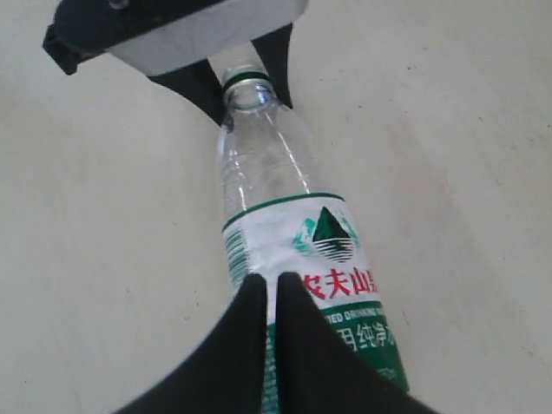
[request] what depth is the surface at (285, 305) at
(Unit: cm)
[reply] approx. 10 centimetres
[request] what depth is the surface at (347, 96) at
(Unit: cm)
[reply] approx. 28 centimetres
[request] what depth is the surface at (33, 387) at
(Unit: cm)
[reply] approx. 27 centimetres
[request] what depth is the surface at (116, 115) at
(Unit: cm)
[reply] approx. 31 centimetres
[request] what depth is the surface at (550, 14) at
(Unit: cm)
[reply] approx. 27 centimetres
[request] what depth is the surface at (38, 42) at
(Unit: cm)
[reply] approx. 34 centimetres
